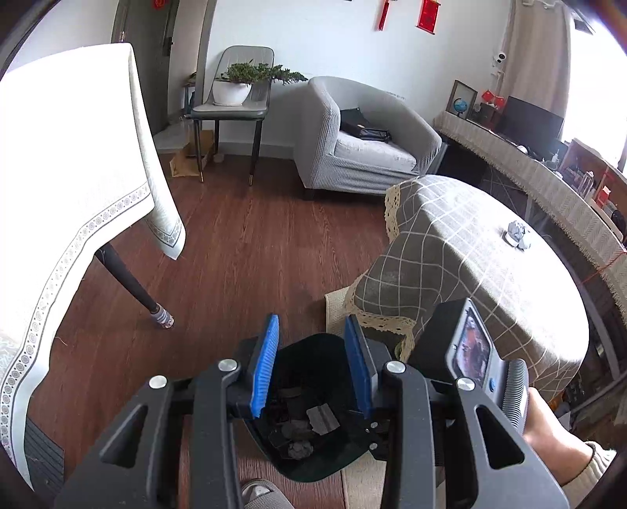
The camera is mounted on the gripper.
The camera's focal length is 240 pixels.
Q1. Is the camera more than 2000 mm away from the spot at x=406, y=82? Yes or no?
A1. no

Q2. For this image, is the camera closer to the spot at x=294, y=416 or not, when compared with the spot at x=223, y=203? Yes or no?
A2. yes

Q3. From this vantage point, how far off is the spot at x=261, y=198 (mm)? Digits only.
A3. 1207

